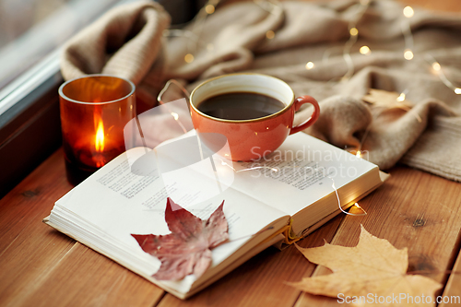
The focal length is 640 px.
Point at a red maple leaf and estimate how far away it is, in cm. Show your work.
Position in the image: (185, 242)
Endpoints: (153, 275), (225, 218)
Apparent size = sqrt((225 - 153)^2 + (275 - 218)^2) = 92 px
Real size ≈ 7.3 cm
Distance from the camera = focal length * real size / apparent size = 640 * 7.3 / 92 = 50.8 cm
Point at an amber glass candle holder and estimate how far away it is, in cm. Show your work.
Position in the image: (94, 122)
Endpoints: (76, 183), (107, 76)
Apparent size = sqrt((107 - 76)^2 + (183 - 76)^2) = 111 px
Real size ≈ 10.6 cm
Distance from the camera = focal length * real size / apparent size = 640 * 10.6 / 111 = 61.1 cm
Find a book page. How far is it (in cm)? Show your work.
Position in the image: (147, 208)
Endpoints: (62, 197), (287, 219)
Apparent size = sqrt((287 - 62)^2 + (219 - 197)^2) = 226 px
Real size ≈ 19.3 cm
Distance from the camera = focal length * real size / apparent size = 640 * 19.3 / 226 = 54.7 cm
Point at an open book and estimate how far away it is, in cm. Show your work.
Position in the image: (202, 188)
Endpoints: (44, 221), (384, 177)
Apparent size = sqrt((384 - 44)^2 + (221 - 177)^2) = 343 px
Real size ≈ 29.8 cm
Distance from the camera = focal length * real size / apparent size = 640 * 29.8 / 343 = 55.6 cm
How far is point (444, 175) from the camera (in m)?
0.62
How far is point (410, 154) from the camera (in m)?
0.65
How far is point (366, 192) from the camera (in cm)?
59.1
